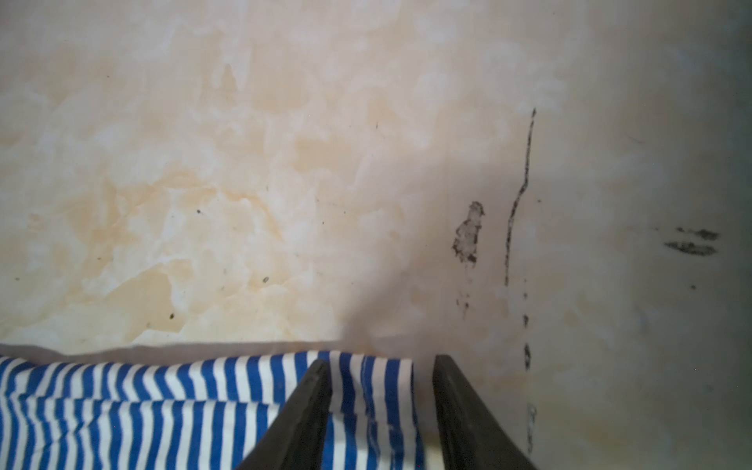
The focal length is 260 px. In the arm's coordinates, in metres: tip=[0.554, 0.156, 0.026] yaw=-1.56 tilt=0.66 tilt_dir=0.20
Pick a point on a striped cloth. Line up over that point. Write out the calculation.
Striped cloth: at (111, 415)
Where the gripper would land: (378, 381)
Error right in the image: about -0.114 m
Error up in the image: about -0.020 m
Image right, in the arm's axes = (cos(yaw), sin(yaw)) = (cos(-1.56), sin(-1.56)) = (0.011, -1.000)
Image up, in the arm's axes = (-sin(yaw), cos(yaw)) = (1.000, 0.011)
Move = error right * image right + error up * image up = -0.114 * (0.011, -1.000) + (-0.020) * (1.000, 0.011) = (-0.021, 0.114) m
Target = tip + move = (0.554, 0.156) + (-0.021, 0.114) = (0.533, 0.270) m
Length of the move = sqrt((-0.021)^2 + 0.114^2) = 0.116 m
Lined up before moving (within 0.02 m)? 0.116 >= 0.02, so no
